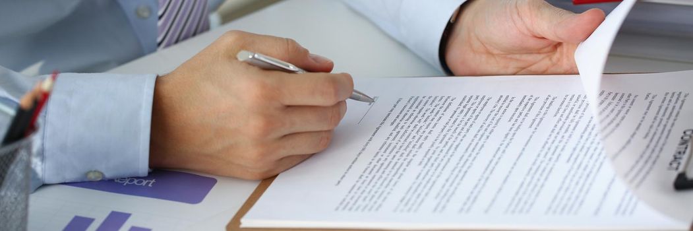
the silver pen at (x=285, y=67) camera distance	33 inches.
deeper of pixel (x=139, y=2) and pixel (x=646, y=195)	Pixel (x=139, y=2).
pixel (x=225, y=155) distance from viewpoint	34 inches.
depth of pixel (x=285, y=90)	32 inches.
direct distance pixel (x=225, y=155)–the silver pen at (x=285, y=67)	4 inches.
